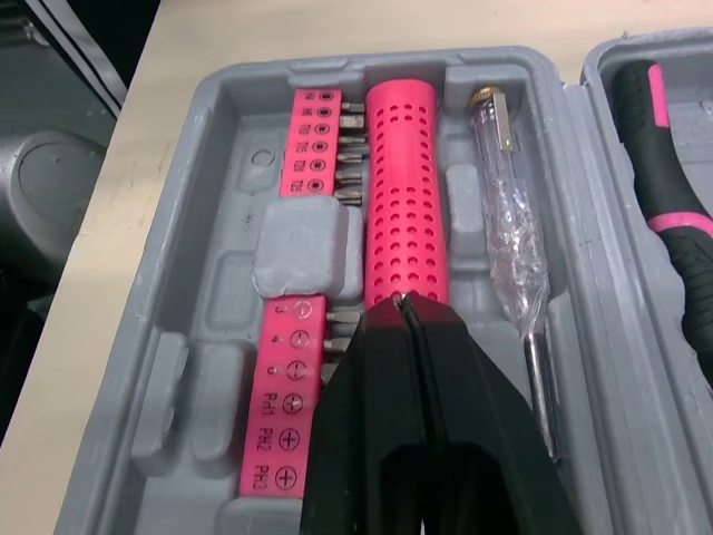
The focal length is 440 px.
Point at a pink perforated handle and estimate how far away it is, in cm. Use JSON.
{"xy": [407, 259], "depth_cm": 11.7}
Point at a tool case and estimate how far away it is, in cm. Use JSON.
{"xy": [159, 463], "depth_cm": 10.7}
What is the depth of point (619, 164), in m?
0.13
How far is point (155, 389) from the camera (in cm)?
11.0
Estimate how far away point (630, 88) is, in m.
0.14
